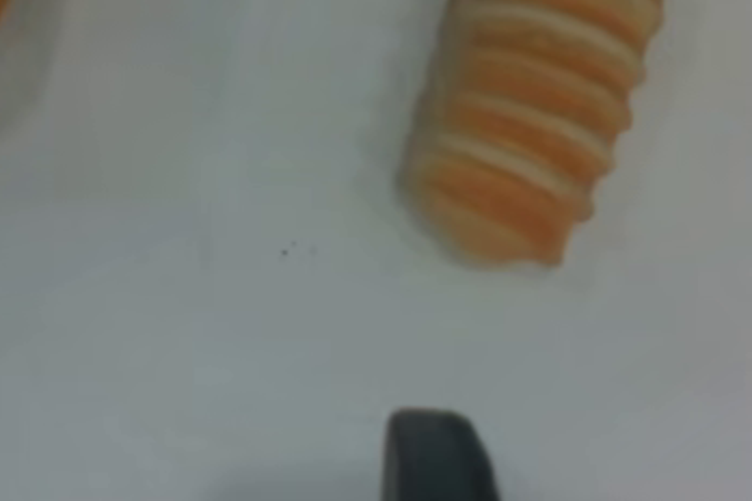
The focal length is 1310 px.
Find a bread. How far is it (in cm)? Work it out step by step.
Location: (549, 39)
Edge pixels: (443, 13), (643, 75)
Size in pixels = √((643 - 443)² + (75 - 13)²) = 209 px
Physical size ≈ 6.3 cm
Depth = focal length · physical size / size in pixels = 1310 · 6.3 / 209 = 39.5 cm
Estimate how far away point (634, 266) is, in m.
0.42
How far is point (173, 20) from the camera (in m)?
0.44
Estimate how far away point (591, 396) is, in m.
0.41
